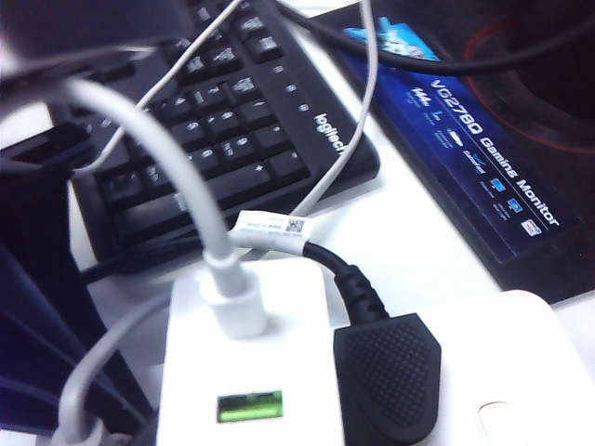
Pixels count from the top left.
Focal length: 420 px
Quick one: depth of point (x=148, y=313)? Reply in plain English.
Estimated at 17.2 cm.

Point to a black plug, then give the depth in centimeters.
(x=386, y=373), 12.2 cm

